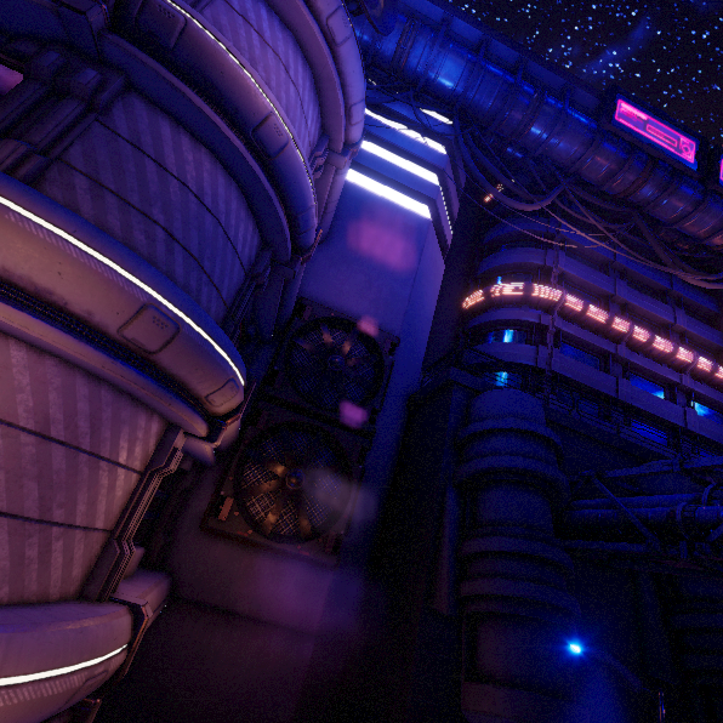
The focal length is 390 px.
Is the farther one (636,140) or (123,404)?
(636,140)

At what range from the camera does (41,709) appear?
4.65m

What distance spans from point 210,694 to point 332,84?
16550mm

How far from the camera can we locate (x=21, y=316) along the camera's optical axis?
15.4 feet

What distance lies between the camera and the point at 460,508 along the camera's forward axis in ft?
38.7

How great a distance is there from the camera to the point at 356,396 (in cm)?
1423

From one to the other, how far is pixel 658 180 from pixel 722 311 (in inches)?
485

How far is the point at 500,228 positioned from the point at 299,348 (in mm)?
20687

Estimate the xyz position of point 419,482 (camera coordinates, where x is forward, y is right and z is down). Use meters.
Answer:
(13.76, 2.04, 4.30)

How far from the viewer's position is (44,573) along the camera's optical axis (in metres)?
5.40

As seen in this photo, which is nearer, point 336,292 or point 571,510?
point 571,510

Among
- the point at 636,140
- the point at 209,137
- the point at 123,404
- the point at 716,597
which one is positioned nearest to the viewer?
the point at 123,404

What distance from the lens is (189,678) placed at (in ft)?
33.8

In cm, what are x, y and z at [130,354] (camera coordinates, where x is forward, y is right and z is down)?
(574, -343, -9)

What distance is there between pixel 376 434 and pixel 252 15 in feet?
41.0

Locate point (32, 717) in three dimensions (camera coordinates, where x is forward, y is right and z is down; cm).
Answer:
(459, -393, 424)

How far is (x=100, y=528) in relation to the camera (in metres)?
6.24

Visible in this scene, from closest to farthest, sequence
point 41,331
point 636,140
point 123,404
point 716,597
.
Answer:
point 41,331 → point 123,404 → point 716,597 → point 636,140

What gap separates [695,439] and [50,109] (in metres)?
32.0

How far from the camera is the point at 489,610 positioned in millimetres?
9002

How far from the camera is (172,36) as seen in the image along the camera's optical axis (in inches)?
257

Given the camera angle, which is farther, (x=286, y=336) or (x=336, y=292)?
(x=336, y=292)

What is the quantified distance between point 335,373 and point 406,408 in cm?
488
